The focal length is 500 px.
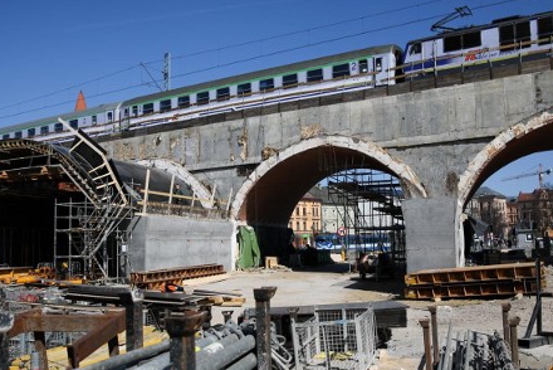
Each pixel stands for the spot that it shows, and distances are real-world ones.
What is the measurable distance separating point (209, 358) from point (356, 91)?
17713mm

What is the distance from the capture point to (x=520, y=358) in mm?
6950

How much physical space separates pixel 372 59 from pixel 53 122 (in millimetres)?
25342

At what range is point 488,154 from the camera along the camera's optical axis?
17283 mm

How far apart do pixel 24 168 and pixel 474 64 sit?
18.4 metres

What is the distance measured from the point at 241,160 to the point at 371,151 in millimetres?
6605

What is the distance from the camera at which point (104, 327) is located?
4.57 m

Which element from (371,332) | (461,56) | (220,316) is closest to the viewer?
(371,332)

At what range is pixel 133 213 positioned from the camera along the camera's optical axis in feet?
63.3

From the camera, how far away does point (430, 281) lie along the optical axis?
618 inches

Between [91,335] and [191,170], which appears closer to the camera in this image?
[91,335]

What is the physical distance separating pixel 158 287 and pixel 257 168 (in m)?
7.52

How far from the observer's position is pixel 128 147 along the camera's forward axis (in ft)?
89.0

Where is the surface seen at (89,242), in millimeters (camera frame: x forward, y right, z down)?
(18864, -6898, 2126)

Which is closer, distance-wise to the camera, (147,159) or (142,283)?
(142,283)

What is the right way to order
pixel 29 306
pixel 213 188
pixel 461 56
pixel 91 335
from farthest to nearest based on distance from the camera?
pixel 213 188
pixel 461 56
pixel 29 306
pixel 91 335

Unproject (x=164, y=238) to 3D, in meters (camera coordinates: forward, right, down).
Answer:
(19.64, -4.36, 2.09)

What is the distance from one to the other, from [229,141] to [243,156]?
1.10 metres

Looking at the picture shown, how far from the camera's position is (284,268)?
26.5 m

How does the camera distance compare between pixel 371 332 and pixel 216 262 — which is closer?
pixel 371 332

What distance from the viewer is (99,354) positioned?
7370 mm

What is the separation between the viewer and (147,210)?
19726 mm

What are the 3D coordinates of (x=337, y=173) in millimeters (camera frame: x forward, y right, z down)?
(23650, 2939, -573)
